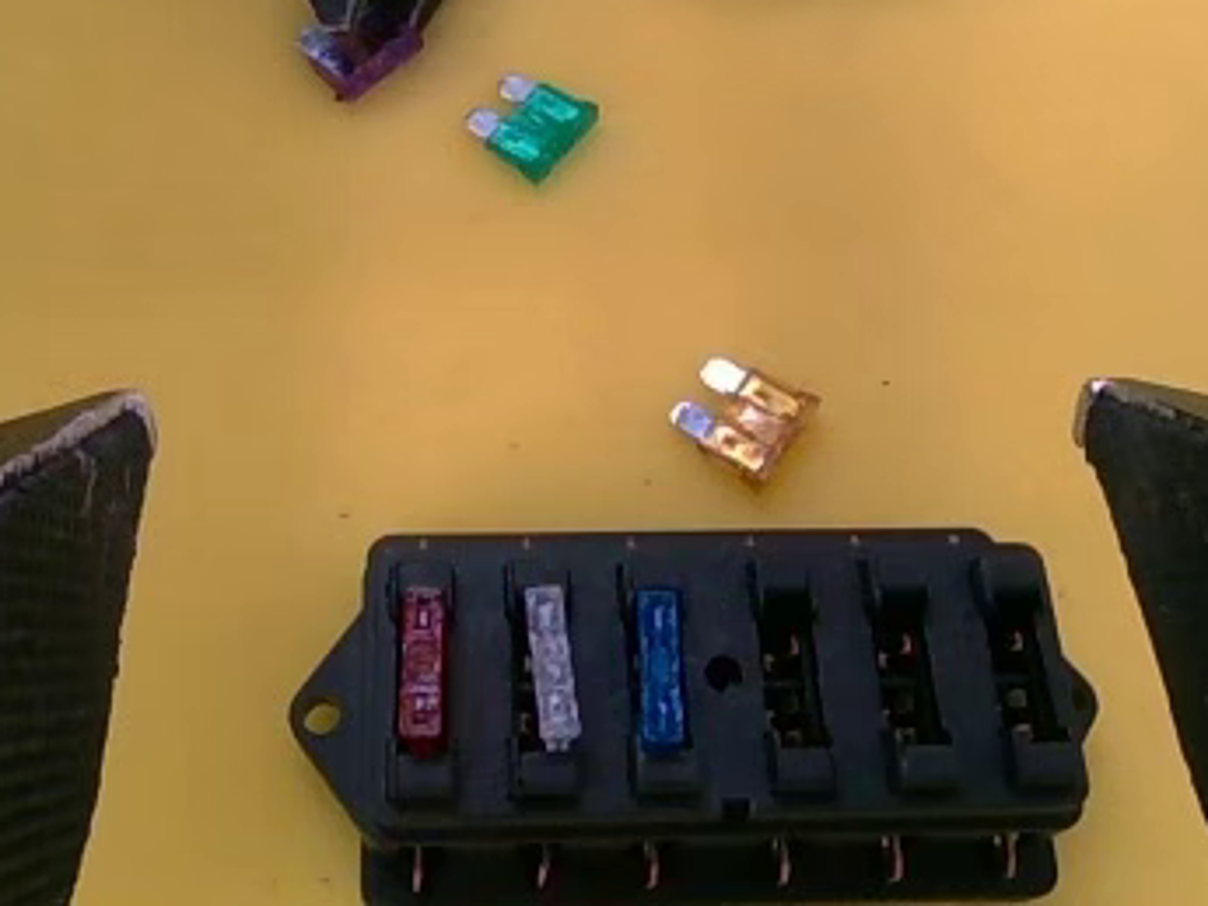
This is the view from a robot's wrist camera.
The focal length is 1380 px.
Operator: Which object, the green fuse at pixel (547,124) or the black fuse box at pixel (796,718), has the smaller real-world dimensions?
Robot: The green fuse
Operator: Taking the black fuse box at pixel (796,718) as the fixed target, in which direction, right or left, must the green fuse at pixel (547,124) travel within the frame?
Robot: Right
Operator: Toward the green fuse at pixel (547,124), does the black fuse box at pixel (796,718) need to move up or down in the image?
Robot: Up
